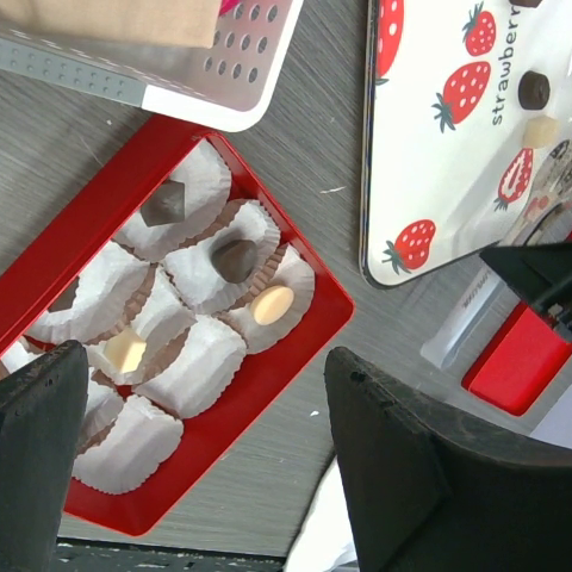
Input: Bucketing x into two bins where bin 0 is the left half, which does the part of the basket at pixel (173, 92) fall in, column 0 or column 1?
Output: column 0
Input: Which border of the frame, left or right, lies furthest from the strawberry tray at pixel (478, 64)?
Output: left
